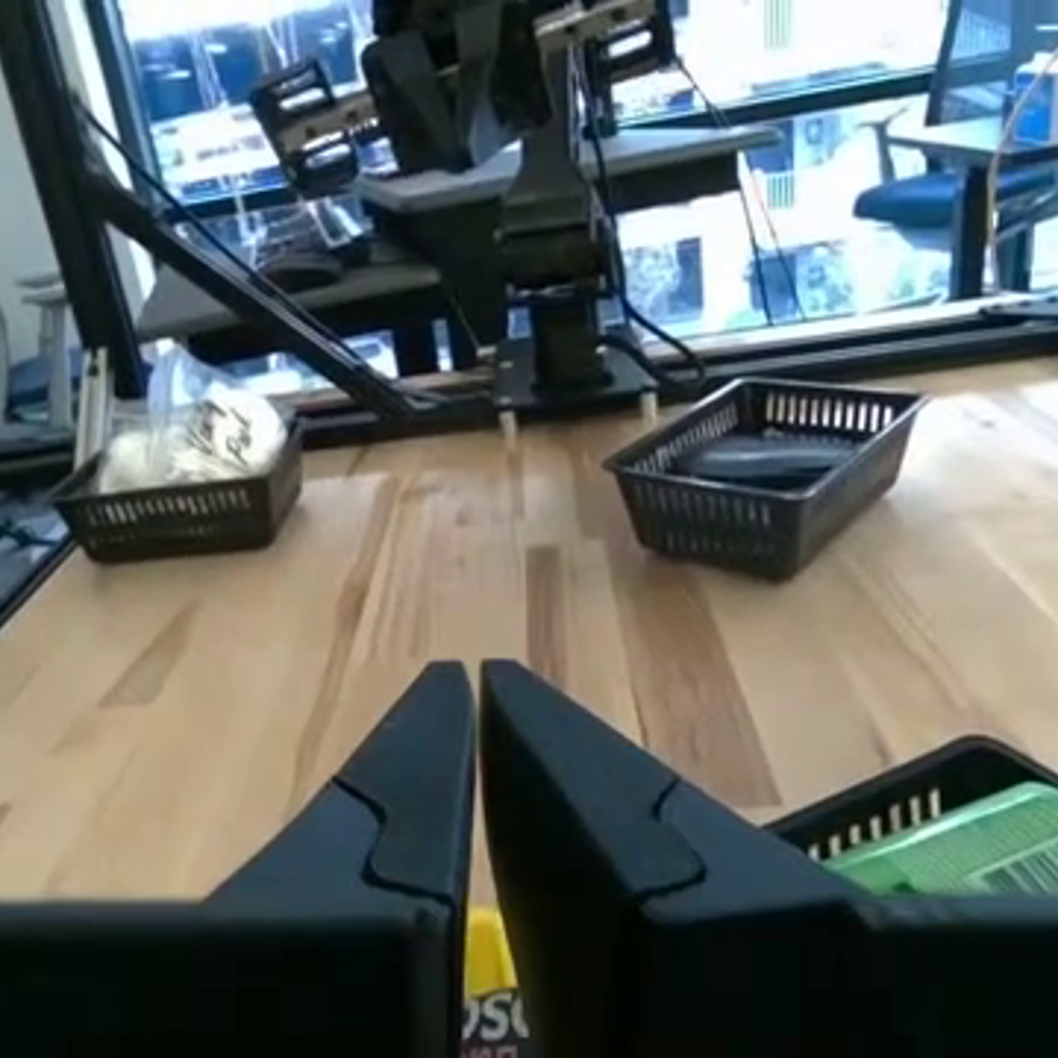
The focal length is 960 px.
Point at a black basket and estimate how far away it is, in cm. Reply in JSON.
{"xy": [750, 530], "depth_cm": 46.0}
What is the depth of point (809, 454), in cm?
51.9
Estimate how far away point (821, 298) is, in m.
3.391
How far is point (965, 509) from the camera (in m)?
0.500
